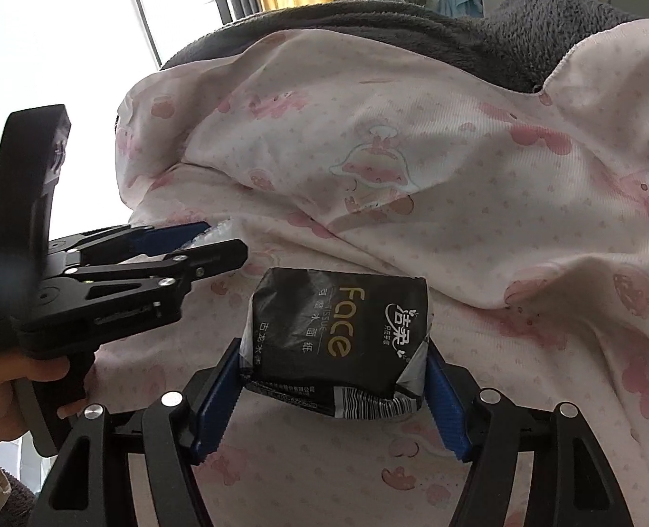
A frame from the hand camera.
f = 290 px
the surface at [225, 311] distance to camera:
17.6 cm
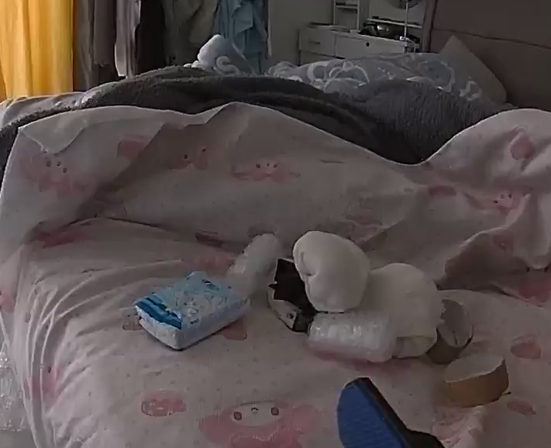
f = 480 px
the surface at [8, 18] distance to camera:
163.6 cm
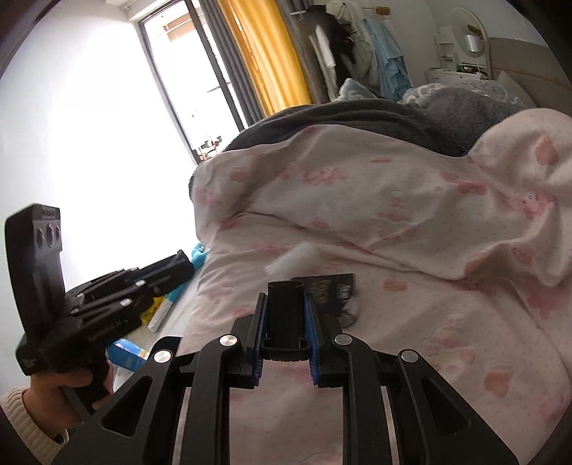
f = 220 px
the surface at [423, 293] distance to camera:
19.0 cm
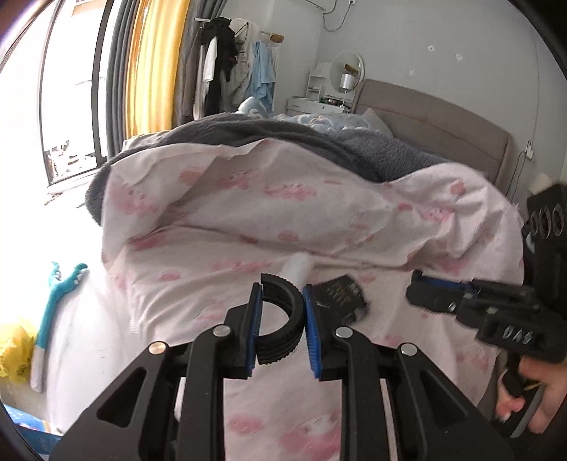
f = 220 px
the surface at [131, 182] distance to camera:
23.2 cm
